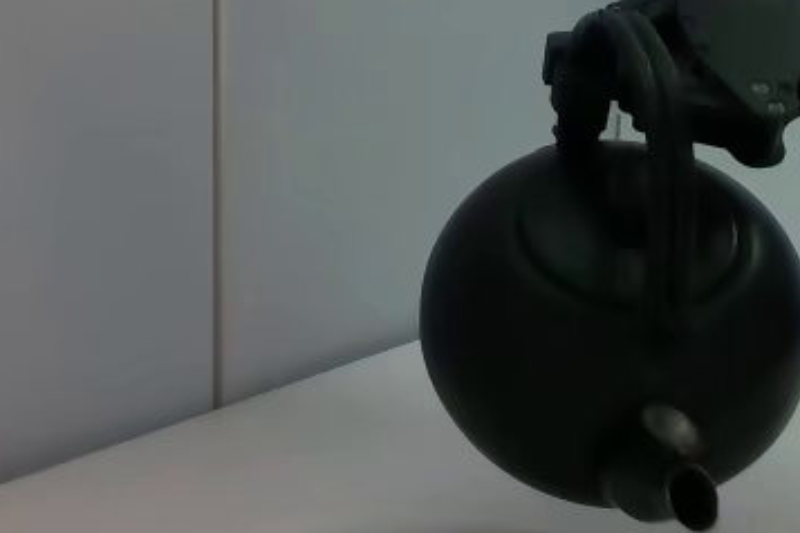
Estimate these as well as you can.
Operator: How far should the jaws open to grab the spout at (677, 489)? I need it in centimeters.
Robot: The spout at (677, 489): about 1.6 centimeters.
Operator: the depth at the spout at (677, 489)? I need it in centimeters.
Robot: About 36.8 centimeters.
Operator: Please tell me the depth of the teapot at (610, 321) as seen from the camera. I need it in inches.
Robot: I'd say 15.4 inches.
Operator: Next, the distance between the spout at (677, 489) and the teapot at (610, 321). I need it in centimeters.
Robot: The distance is about 5.1 centimeters.
